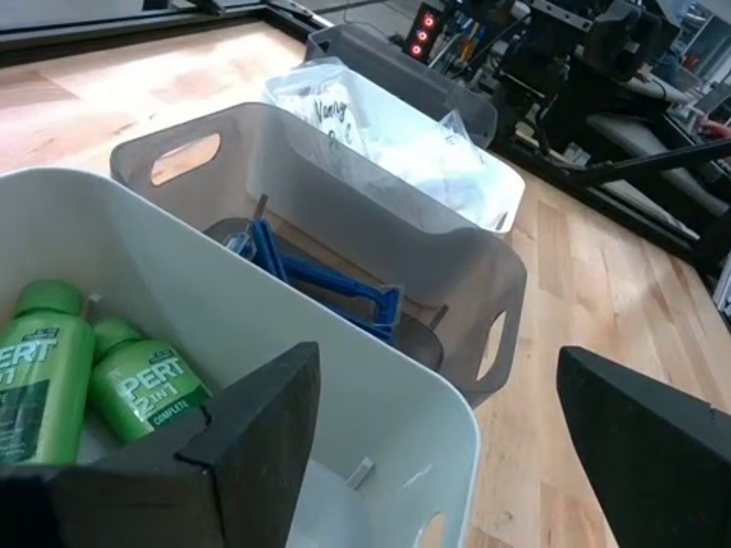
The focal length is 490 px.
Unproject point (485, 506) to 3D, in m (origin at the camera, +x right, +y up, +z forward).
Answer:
(0.068, -0.131, 0.273)

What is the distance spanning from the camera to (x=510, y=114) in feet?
2.292

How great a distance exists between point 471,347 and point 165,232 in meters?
0.184

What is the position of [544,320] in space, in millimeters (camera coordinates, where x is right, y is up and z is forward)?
(162, -42, 435)

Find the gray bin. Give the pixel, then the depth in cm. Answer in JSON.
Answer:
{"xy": [475, 282], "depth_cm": 33.2}

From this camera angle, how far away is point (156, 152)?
0.241 m

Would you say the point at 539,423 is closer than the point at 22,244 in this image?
No

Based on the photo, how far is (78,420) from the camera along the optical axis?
20.0 centimetres

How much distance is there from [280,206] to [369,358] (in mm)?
214

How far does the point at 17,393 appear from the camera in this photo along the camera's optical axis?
194mm

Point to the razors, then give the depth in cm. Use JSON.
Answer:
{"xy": [316, 274], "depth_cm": 30.8}

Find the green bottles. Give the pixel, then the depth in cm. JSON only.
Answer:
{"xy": [57, 379], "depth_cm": 20.2}

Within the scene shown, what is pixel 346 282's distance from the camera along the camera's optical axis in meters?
0.311

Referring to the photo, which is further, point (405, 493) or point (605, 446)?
point (405, 493)

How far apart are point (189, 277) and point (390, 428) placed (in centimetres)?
11.1

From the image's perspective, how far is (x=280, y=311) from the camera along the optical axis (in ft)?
0.688

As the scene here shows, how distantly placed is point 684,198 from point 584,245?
13.52 inches

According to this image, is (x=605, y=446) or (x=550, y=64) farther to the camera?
(x=550, y=64)

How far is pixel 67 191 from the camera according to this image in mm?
211

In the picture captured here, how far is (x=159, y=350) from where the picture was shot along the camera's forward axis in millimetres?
235
